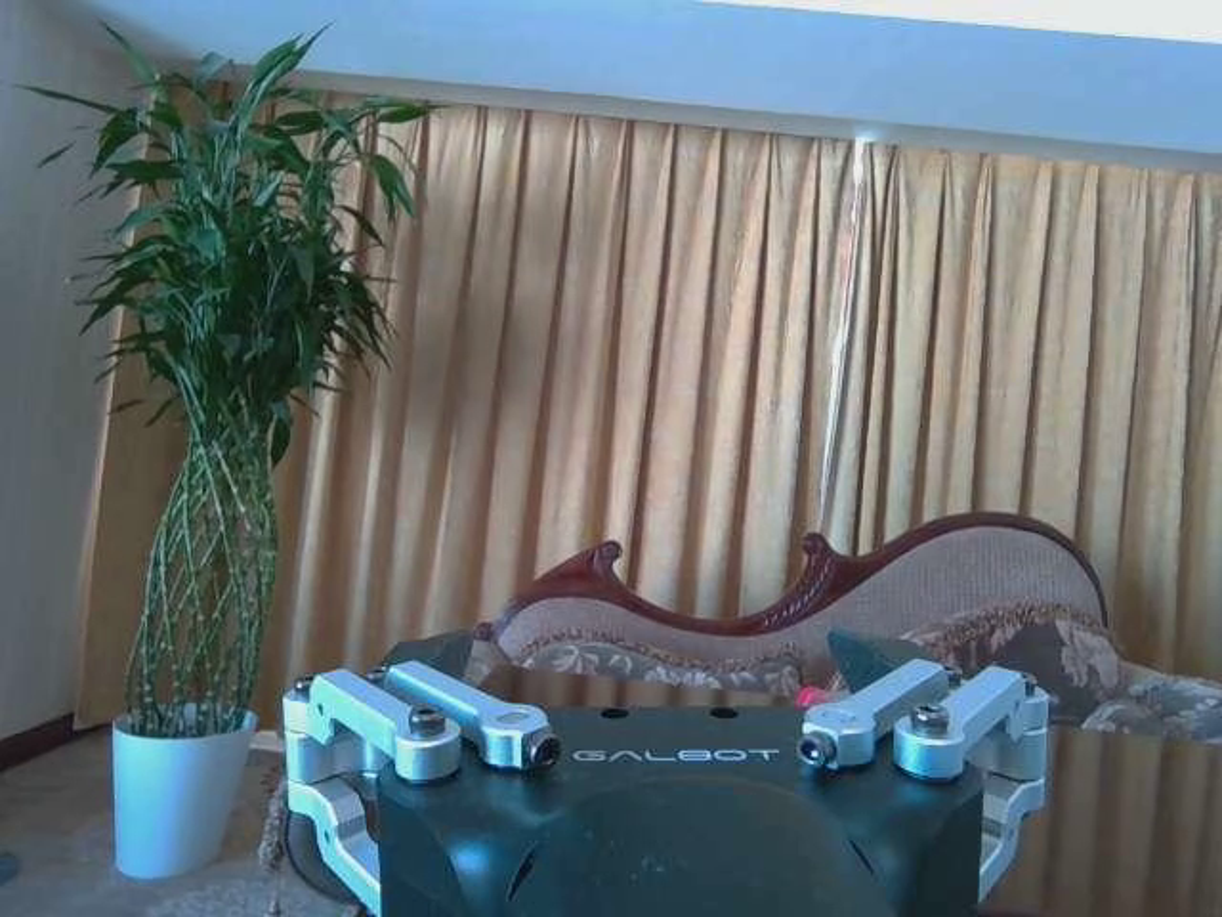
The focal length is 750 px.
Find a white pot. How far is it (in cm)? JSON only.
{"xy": [176, 784], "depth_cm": 180.4}
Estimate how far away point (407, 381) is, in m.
2.635
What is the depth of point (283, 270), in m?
1.892
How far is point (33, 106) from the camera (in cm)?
217.2
